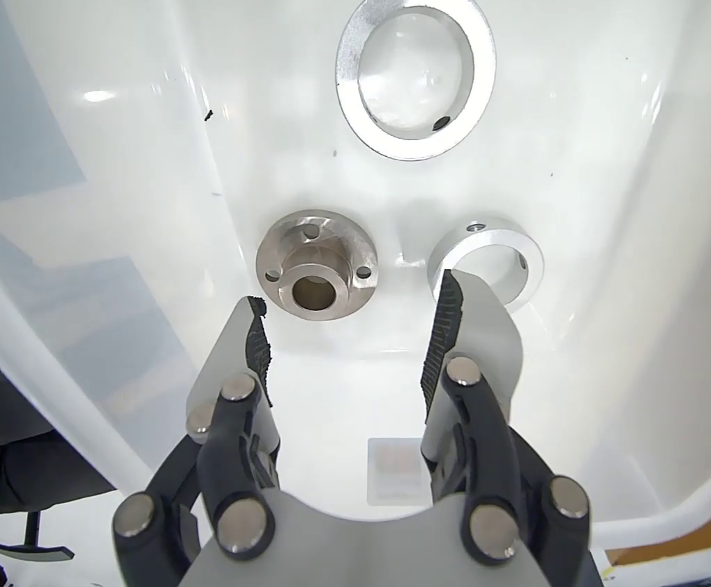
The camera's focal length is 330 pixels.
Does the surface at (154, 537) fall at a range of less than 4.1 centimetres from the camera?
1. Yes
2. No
2
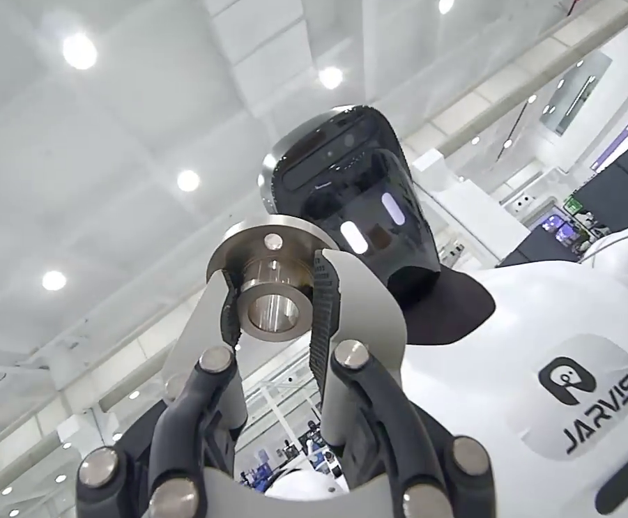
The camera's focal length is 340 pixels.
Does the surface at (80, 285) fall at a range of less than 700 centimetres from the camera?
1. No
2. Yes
2
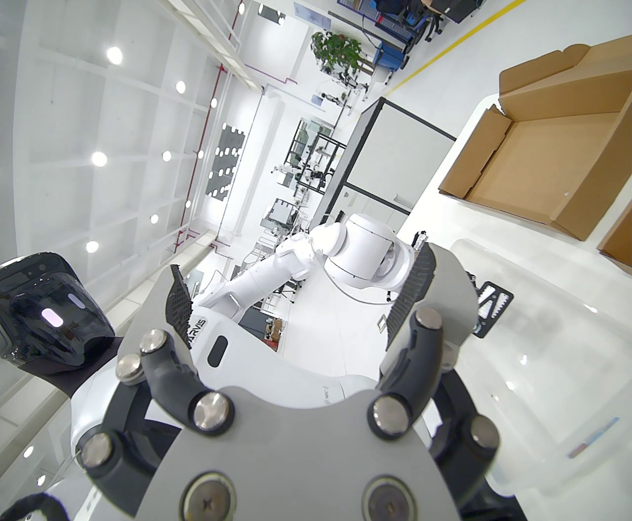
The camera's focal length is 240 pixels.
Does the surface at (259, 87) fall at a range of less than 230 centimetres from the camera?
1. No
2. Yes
1
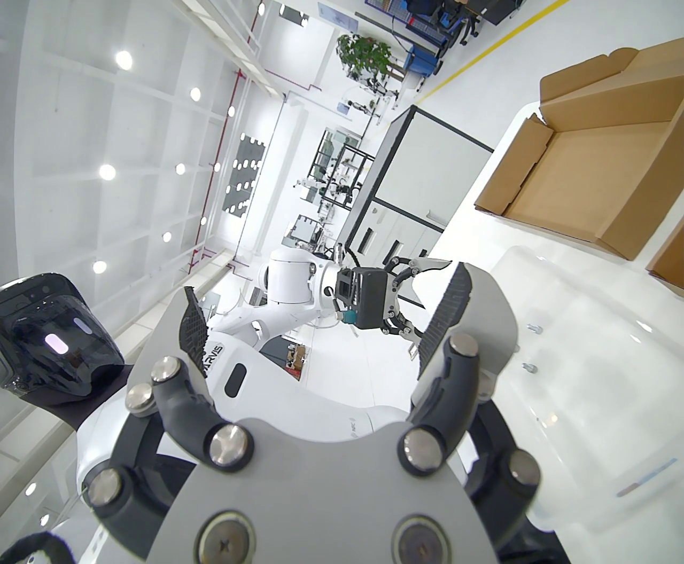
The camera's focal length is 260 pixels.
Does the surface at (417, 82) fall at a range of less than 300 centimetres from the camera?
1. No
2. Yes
1
